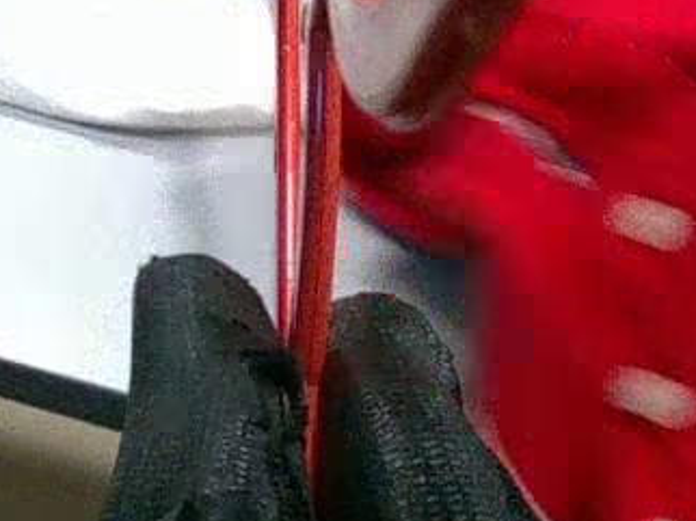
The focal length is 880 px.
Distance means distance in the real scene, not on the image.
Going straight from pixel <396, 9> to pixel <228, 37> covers 36.9cm.
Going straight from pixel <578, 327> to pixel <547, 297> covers 1.0cm.
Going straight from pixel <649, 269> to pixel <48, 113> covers 25.2cm.
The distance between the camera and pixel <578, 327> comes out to 22.9cm.
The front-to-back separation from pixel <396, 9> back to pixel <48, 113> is 30.2cm.
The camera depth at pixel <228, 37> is 41.3cm.
